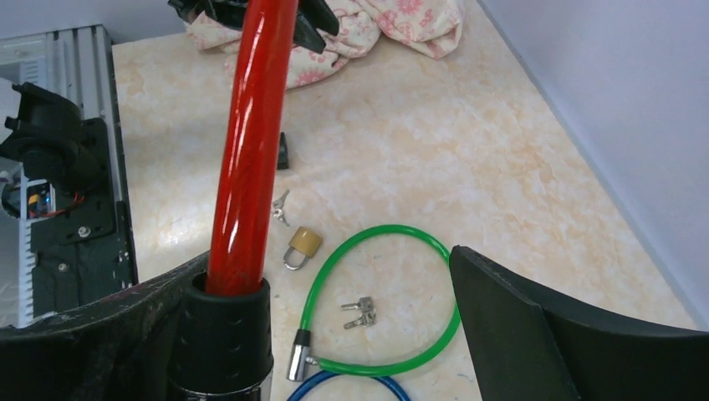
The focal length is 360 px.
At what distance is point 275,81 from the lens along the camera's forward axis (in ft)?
0.304

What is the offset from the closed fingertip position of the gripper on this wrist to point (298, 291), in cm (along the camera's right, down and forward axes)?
(-7.0, 9.8, 33.1)

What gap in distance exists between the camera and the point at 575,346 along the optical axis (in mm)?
69

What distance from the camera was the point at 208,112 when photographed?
585mm

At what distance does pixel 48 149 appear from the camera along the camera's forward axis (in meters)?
0.405

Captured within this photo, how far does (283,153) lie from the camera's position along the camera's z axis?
1.756 feet

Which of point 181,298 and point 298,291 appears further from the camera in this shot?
point 298,291

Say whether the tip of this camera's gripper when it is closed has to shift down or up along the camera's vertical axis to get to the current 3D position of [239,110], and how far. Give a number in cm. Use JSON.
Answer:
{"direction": "up", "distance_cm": 4.4}

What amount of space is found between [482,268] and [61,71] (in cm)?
75.5

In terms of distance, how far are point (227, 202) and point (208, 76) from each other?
0.607m

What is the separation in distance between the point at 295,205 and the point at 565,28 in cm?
53.8

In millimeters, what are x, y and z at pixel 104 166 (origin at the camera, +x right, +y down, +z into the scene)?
(-364, -53, 522)

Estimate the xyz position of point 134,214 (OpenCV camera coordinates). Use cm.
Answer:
(-31.2, 1.6, 50.7)

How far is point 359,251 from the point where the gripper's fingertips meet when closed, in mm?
362

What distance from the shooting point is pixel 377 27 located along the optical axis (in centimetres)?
63.1

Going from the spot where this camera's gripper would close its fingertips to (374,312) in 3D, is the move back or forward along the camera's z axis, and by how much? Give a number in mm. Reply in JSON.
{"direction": "forward", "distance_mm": 324}

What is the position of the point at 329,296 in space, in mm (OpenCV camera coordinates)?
(-33, 125, 479)

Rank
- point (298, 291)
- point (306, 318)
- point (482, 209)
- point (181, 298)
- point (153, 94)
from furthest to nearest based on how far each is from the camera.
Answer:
point (153, 94) > point (482, 209) > point (298, 291) > point (306, 318) > point (181, 298)

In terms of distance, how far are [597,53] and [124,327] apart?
70.2 cm

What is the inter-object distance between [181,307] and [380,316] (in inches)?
16.16

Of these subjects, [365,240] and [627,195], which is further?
[627,195]

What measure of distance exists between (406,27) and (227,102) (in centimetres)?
33.7

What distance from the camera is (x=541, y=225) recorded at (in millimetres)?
545

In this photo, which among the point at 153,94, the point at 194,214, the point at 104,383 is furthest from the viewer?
the point at 153,94

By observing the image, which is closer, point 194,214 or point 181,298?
point 181,298

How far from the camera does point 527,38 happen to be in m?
0.682

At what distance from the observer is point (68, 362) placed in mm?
60
